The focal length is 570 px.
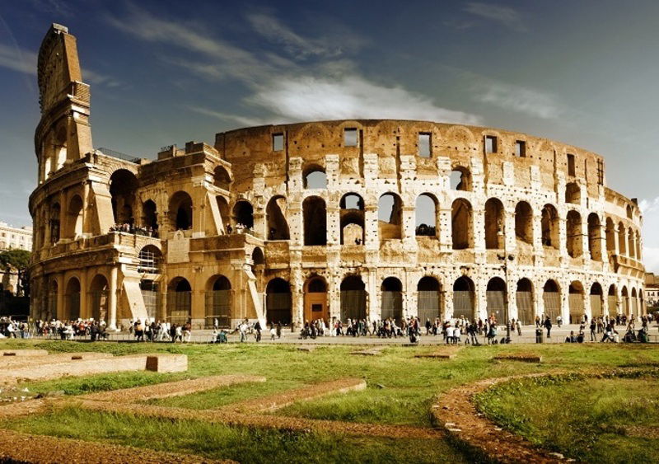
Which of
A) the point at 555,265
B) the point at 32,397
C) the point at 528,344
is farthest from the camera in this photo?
the point at 555,265

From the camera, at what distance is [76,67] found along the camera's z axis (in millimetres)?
36406

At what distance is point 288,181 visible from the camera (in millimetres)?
32781

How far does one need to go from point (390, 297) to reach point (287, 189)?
844 centimetres

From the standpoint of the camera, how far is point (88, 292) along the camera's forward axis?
30422 millimetres

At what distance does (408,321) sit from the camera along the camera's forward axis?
30.9 m

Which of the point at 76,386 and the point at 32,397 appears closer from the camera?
the point at 32,397

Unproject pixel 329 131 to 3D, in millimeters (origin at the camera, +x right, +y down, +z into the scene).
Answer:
(-24, -5768, 32812)

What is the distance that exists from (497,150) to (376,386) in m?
26.8

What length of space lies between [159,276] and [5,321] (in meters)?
13.2

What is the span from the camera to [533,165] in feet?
115

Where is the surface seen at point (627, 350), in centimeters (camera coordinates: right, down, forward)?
(897, 357, 1722)

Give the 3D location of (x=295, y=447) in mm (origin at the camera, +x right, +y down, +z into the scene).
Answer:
(-325, 2050, 5430)

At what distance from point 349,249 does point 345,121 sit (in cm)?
735

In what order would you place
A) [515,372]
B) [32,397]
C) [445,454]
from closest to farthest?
1. [445,454]
2. [32,397]
3. [515,372]

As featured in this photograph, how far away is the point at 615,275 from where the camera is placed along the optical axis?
39.8 m

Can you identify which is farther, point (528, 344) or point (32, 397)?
point (528, 344)

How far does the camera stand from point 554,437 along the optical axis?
623 cm

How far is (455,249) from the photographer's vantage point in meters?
34.2

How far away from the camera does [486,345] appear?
2000 cm

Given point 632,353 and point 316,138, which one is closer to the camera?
point 632,353

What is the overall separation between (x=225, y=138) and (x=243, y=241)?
7.79 m

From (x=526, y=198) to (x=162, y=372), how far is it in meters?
27.4
